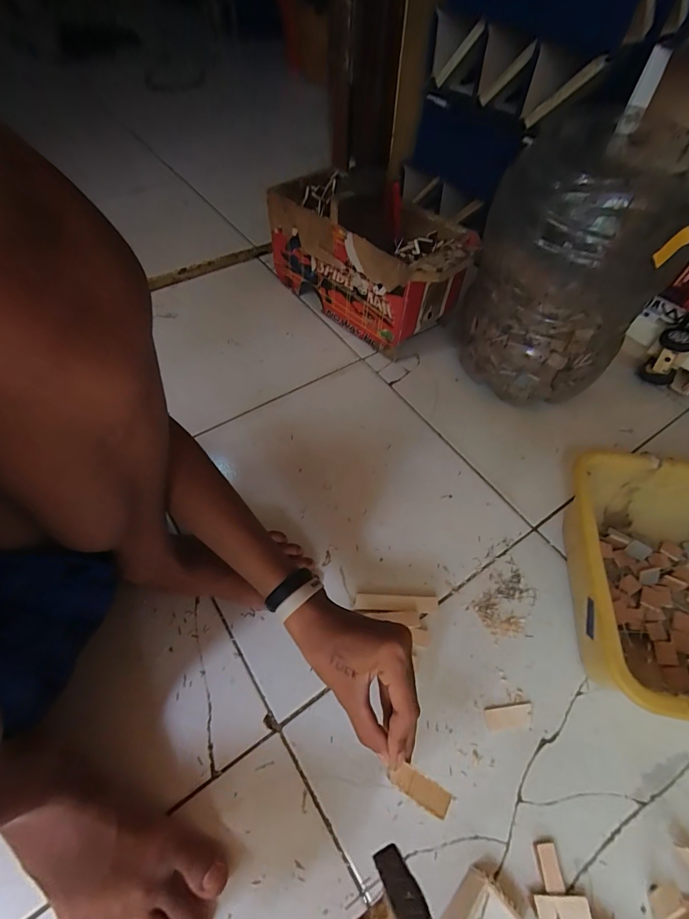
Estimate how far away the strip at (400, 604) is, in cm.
49.7
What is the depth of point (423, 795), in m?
0.317
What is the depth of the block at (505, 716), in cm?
43.3
